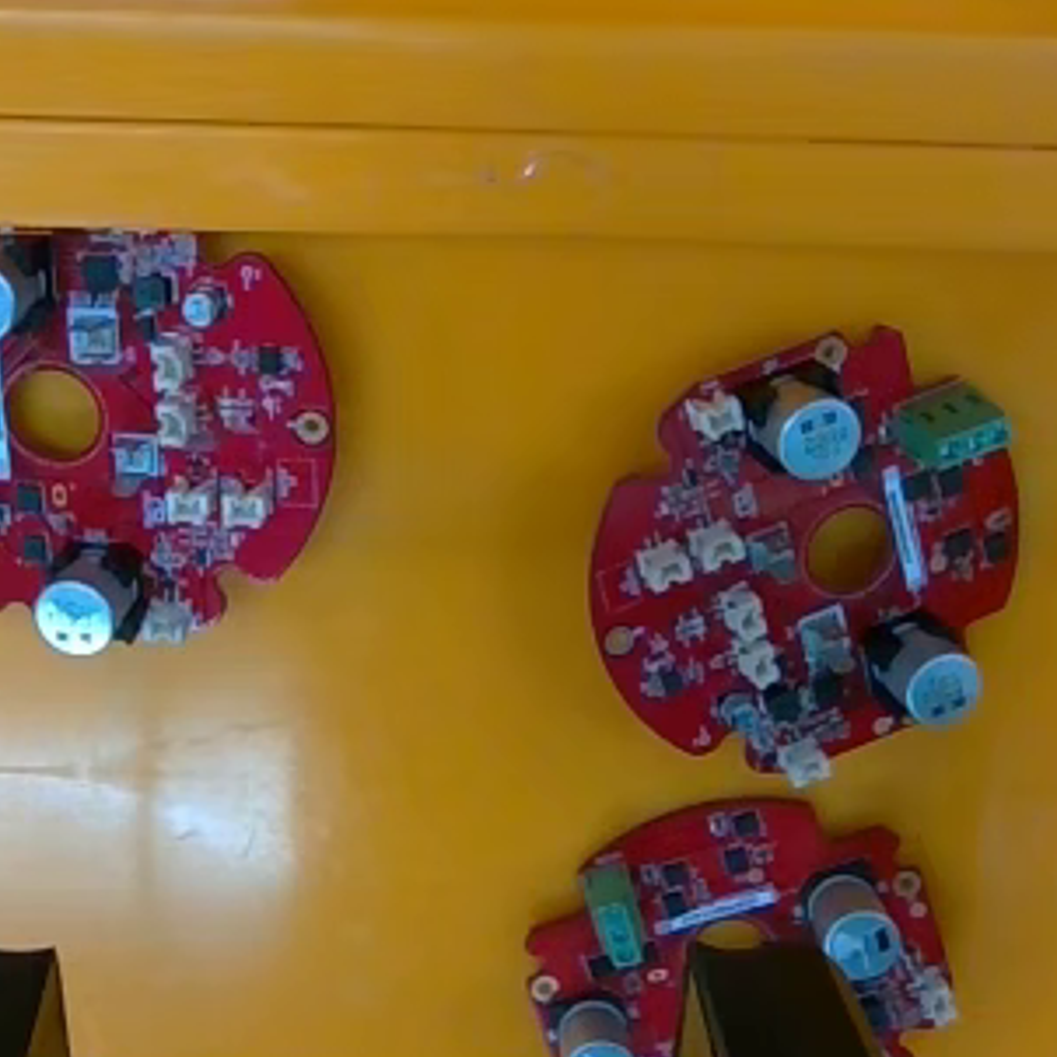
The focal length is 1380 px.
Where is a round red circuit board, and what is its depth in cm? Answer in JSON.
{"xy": [705, 596], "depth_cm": 26.9}
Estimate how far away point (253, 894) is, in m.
0.309
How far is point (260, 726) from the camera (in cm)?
29.4
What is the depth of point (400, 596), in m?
0.284
